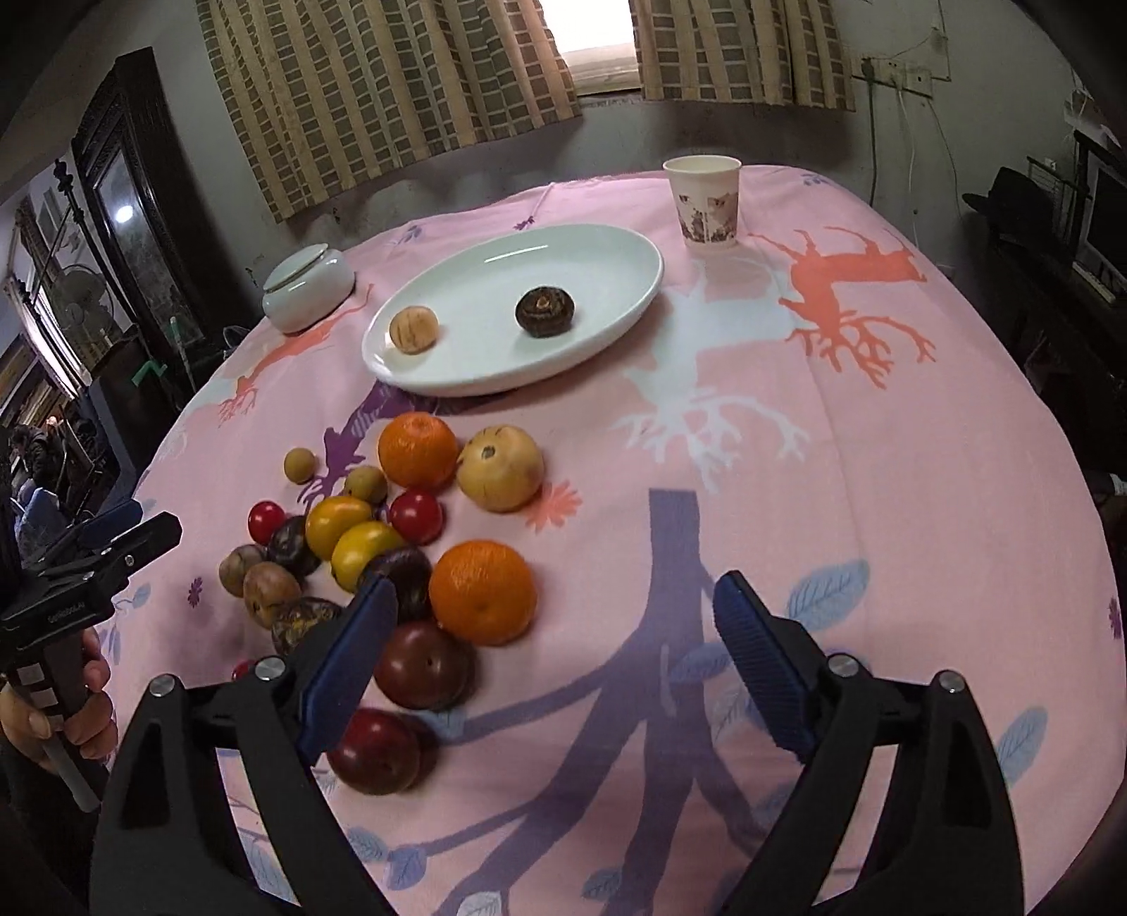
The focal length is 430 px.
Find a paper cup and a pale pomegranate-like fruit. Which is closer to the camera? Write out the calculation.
Paper cup: at (702, 205), depth ≈ 31.8 cm
Pale pomegranate-like fruit: at (500, 468), depth ≈ 21.3 cm
Compare the depths: 21.3 < 31.8
Closer: pale pomegranate-like fruit
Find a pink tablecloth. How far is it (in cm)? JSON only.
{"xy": [880, 493], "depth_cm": 16.9}
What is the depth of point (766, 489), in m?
0.193
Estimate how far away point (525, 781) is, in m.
0.137
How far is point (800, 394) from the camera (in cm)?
22.0
